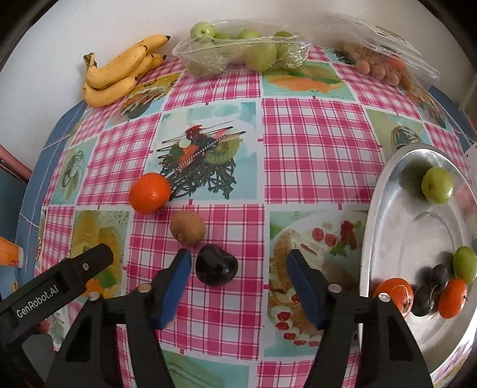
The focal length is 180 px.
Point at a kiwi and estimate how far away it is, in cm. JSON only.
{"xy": [187, 226], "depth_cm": 12.0}
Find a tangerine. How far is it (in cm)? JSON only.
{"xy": [149, 192], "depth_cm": 12.8}
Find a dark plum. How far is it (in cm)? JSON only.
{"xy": [216, 267], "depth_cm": 11.0}
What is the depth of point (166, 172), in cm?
16.7
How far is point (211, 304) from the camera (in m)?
0.121
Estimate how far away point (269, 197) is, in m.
0.142
